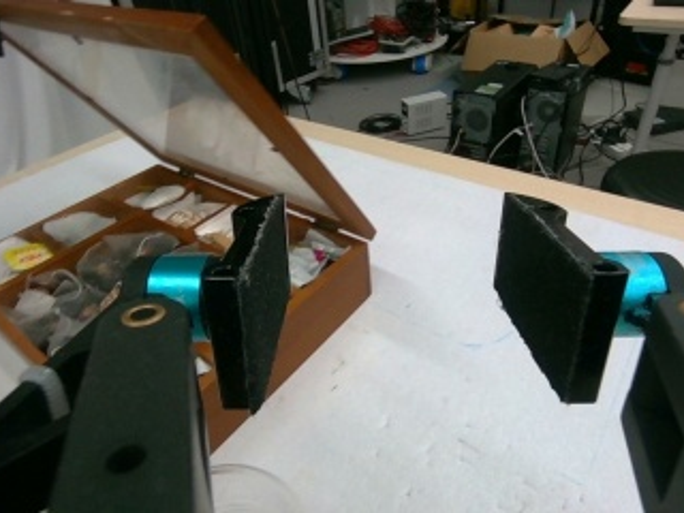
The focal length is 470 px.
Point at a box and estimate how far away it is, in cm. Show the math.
Pixel: (511, 37)
Opposite edges: (466, 44), (602, 39)
Span in the image = √((602 − 466)² + (44 − 39)²) = 136 px
Physical span ≈ 70.0 cm
Distance from the camera = focal length × physical span / span in the image = 470 × 70.0 / 136 = 241.9 cm
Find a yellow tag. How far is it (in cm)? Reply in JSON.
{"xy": [28, 255], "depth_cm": 35.5}
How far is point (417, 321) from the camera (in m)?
0.340
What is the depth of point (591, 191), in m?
0.483
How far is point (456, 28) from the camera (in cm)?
296.1
